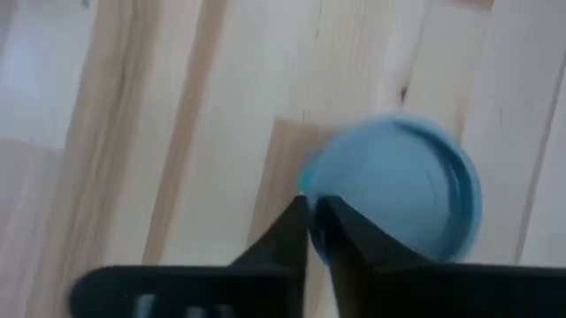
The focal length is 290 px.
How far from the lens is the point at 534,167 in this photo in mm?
130

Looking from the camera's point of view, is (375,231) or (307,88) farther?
(307,88)

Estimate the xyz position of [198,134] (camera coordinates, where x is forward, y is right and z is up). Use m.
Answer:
(0.119, -0.036, 0.011)

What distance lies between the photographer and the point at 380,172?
109 millimetres

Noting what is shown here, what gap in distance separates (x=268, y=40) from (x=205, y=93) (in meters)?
0.035

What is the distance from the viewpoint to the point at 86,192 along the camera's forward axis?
0.116m

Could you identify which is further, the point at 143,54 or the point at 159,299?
the point at 143,54

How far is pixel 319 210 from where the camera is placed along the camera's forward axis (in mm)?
105

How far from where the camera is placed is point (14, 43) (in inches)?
4.41

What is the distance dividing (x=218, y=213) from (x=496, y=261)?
128mm

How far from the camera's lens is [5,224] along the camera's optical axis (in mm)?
114

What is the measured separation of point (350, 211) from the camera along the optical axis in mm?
88

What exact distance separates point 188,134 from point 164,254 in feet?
0.169

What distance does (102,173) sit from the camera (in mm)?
116

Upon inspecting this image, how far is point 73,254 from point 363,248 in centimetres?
11.9

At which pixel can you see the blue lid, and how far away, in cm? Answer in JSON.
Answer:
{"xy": [399, 191], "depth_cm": 11.0}

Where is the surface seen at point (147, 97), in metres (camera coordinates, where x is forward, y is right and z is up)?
(0.117, -0.057, 0.026)

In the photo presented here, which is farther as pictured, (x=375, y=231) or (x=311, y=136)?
(x=311, y=136)
